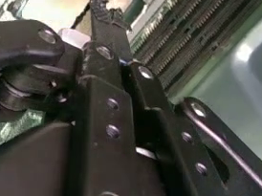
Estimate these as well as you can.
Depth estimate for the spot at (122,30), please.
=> Close to 0.153 metres.
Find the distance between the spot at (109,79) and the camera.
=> That's 0.109 metres.
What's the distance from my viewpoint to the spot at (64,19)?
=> It's roughly 0.181 metres from the lens.
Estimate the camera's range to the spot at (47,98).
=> The camera is 0.111 metres from the spot at (47,98).
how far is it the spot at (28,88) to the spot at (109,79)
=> Roughly 0.023 metres.
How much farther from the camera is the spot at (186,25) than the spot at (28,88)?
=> 0.097 metres.
